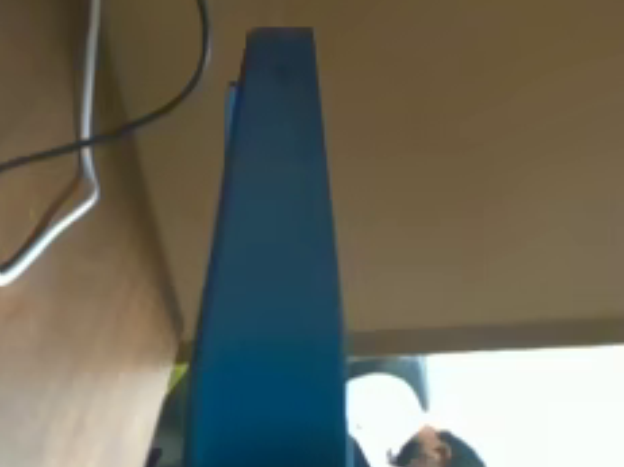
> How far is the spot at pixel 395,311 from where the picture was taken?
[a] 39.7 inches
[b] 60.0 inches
[a] 39.7 inches
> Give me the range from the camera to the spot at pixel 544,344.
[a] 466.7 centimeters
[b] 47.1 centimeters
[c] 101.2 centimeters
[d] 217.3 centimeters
[c] 101.2 centimeters
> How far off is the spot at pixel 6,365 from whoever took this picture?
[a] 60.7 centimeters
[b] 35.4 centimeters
[a] 60.7 centimeters
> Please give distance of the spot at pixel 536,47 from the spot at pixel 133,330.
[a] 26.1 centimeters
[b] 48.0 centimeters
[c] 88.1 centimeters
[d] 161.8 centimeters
[b] 48.0 centimeters
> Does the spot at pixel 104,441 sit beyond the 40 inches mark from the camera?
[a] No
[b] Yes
[a] No
